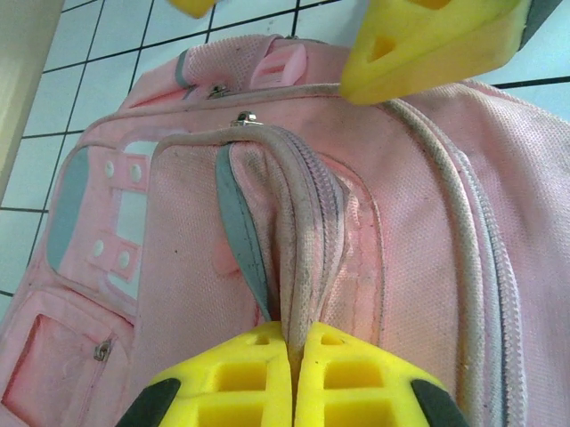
What is the depth value of the spot at (113, 261)? (Unit: cm) Number only. 23.8
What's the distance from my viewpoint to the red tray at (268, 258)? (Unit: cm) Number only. Red tray not visible
Camera-to-student bag at (419, 231) range? (Unit: cm) Number only. 10.1
Between the spot at (256, 167) and the spot at (500, 134), what's the distance? (Unit: cm) Number only. 7.5
